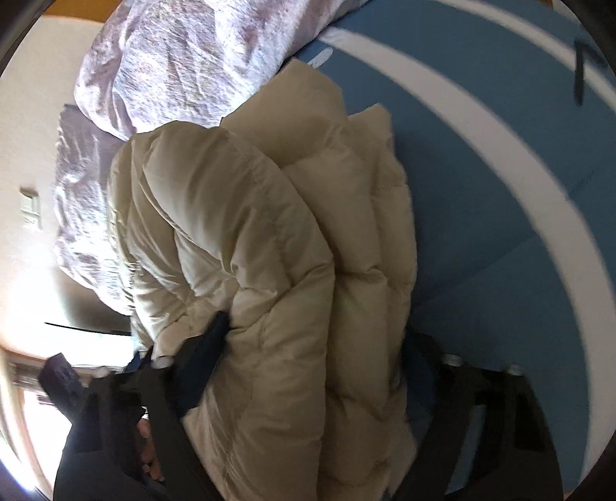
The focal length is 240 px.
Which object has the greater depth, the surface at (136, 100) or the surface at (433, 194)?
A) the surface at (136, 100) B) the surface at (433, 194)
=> A
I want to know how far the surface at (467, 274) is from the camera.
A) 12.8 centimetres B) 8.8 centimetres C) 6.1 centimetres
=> B
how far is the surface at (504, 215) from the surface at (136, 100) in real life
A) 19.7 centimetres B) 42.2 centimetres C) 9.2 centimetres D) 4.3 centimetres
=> B
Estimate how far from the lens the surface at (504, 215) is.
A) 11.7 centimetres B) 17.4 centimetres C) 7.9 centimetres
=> C
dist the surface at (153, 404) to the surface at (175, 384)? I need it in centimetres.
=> 1.3 centimetres
